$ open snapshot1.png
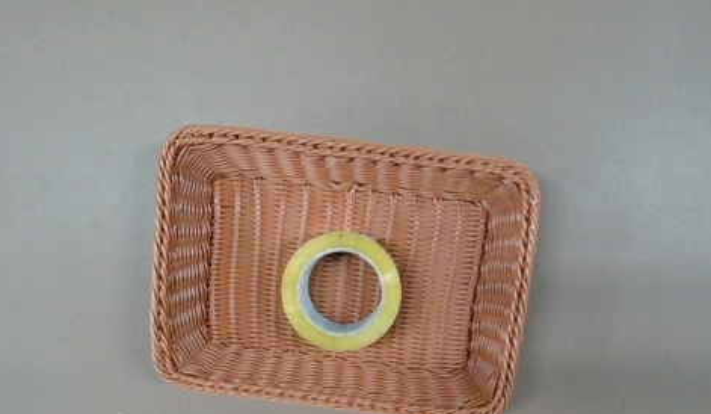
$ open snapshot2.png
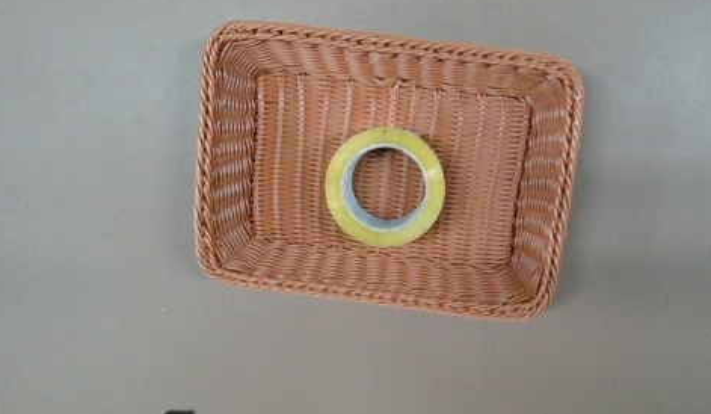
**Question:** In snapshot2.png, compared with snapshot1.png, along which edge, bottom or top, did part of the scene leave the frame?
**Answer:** top

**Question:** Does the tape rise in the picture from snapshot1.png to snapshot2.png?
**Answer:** yes

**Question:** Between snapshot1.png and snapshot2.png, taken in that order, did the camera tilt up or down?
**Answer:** down

